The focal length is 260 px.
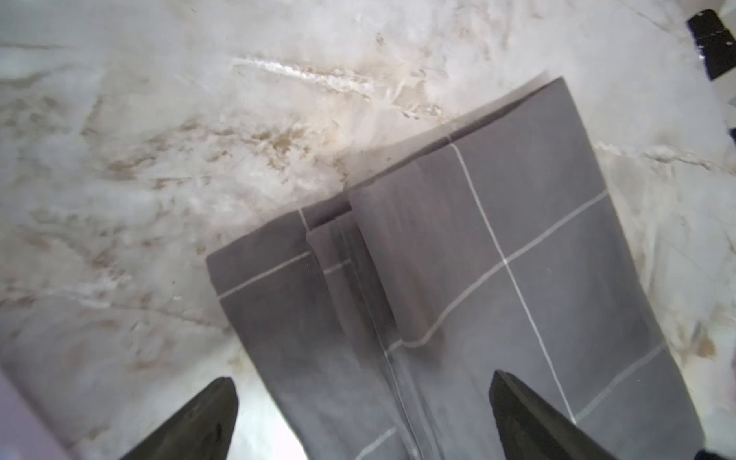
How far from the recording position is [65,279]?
103mm

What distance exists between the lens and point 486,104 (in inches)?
5.86

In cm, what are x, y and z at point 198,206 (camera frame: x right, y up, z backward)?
(-7.4, 0.9, -11.5)

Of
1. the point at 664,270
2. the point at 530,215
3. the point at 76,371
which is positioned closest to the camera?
the point at 76,371

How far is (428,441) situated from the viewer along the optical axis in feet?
0.43

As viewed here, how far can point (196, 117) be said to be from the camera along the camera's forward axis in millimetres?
115

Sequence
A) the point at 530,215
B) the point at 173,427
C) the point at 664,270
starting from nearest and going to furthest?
the point at 173,427
the point at 530,215
the point at 664,270

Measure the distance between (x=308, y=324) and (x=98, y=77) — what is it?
13.0cm

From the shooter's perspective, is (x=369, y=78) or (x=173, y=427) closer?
(x=173, y=427)

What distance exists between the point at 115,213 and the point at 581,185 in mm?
235

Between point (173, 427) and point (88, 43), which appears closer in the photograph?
point (173, 427)

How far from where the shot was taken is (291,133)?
0.12 meters

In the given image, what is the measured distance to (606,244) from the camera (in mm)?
162

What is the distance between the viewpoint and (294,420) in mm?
123

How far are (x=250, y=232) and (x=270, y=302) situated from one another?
3.1 centimetres

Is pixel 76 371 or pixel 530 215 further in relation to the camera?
pixel 530 215

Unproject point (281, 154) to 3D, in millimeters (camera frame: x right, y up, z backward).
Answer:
(-41, 33, -123)

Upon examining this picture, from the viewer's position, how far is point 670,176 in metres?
0.18

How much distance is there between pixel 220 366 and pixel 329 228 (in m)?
0.07

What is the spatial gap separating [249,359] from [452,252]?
4.22 inches

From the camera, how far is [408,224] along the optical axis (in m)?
0.13

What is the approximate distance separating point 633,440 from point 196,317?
25.4 centimetres

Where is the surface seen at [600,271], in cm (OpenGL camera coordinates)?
(13.8, -2.3, -15.9)
